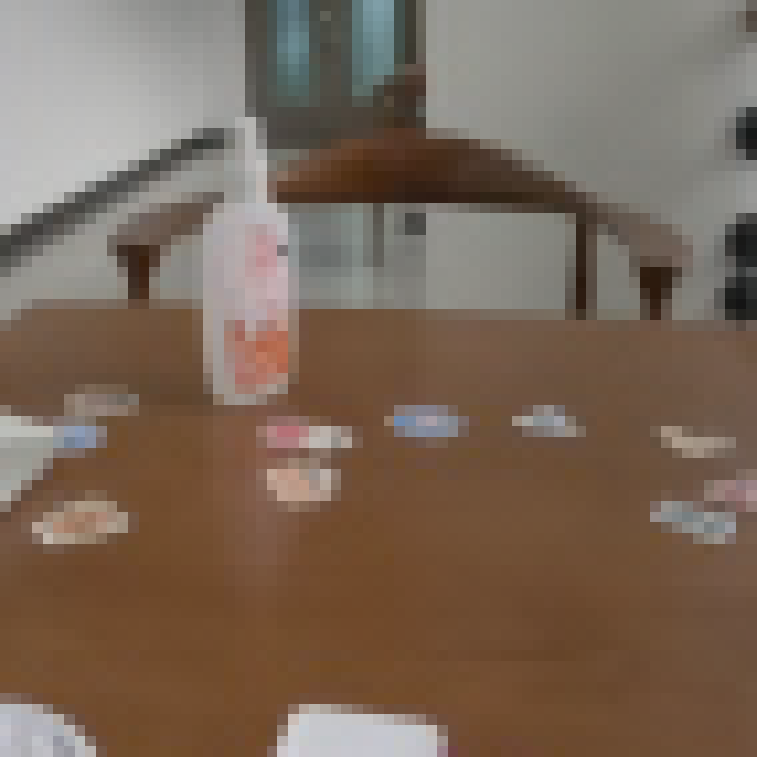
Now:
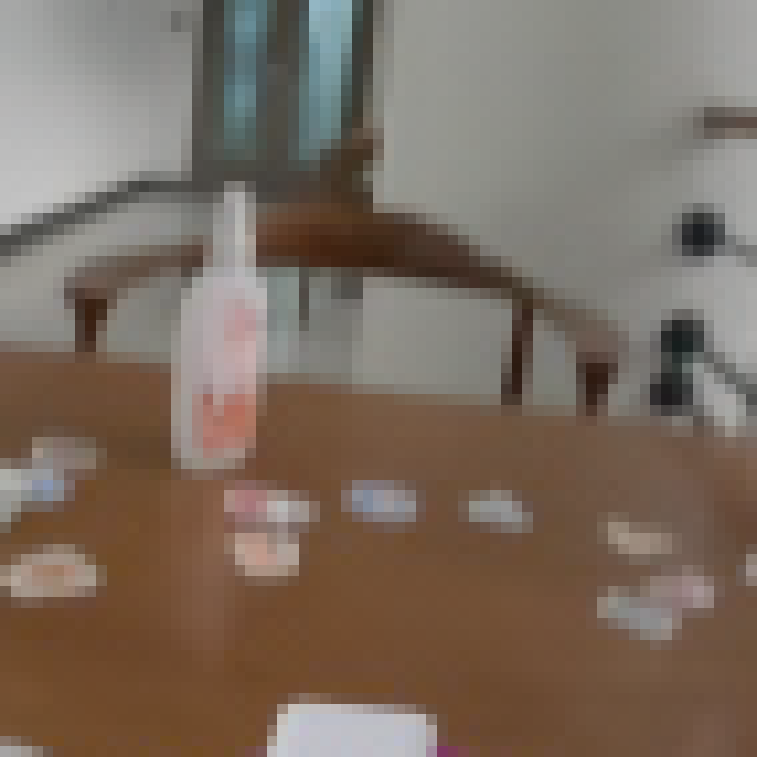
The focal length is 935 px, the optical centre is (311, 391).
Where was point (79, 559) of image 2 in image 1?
[110, 505]
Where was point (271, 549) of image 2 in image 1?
[309, 477]
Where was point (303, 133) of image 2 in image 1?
[359, 72]
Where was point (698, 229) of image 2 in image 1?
[753, 130]
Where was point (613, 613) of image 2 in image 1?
[668, 519]
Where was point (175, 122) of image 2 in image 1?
[231, 74]
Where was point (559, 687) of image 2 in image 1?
[612, 601]
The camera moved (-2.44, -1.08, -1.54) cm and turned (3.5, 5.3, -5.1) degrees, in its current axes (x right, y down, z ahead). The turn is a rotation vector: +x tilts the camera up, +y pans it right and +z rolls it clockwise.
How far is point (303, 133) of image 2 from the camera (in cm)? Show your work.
Same point in image 1: (359, 72)
Lens distortion: too large to triangulate
Estimated depth ~ 734.1 cm
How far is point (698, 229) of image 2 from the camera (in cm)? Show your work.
Same point in image 1: (753, 130)
Lens distortion: too large to triangulate
Estimated depth ~ 146.1 cm
